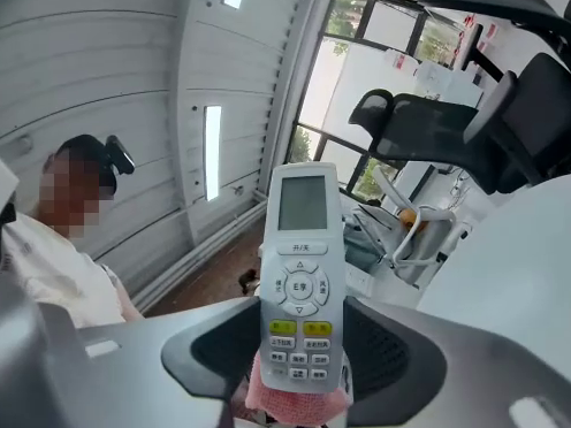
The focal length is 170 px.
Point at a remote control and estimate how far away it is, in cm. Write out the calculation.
Pixel: (302, 272)
Edges: (261, 277), (344, 277)
Size in the image = 344 - 261 = 83 px
True size ≈ 4.9 cm
Depth = focal length · true size / size in the image = 170 · 4.9 / 83 = 10.0 cm
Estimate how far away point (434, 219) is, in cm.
81.4
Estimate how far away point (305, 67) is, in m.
2.514
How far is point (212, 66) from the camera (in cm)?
149.5
